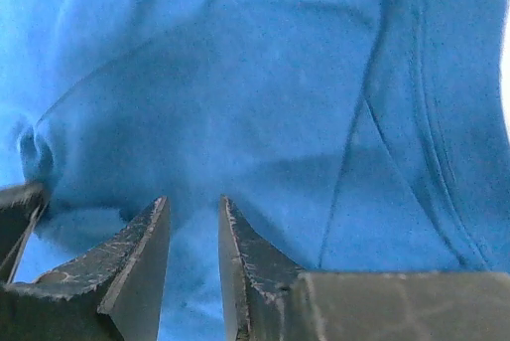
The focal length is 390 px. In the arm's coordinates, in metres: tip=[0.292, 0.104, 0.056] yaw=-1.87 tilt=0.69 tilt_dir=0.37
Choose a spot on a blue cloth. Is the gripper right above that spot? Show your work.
Blue cloth: at (299, 69)
Where the gripper would land: (234, 173)
Gap right in the image: about 0.026 m
Gap up in the image: about 0.049 m
Image right, in the arm's axes = (cos(yaw), sin(yaw)) = (cos(-1.87), sin(-1.87)) = (-0.295, -0.956)
Image up, in the arm's axes = (-sin(yaw), cos(yaw)) = (0.956, -0.295)
Move = gap right * image right + gap up * image up = 0.026 * (-0.295, -0.956) + 0.049 * (0.956, -0.295) = (0.039, -0.039) m
New position = tip + move = (0.292, 0.104) + (0.039, -0.039) = (0.331, 0.065) m
Distance to move = sqrt(0.039^2 + (-0.039)^2) = 0.055 m
Lined up (within 0.02 m)? 0.055 >= 0.02, so no
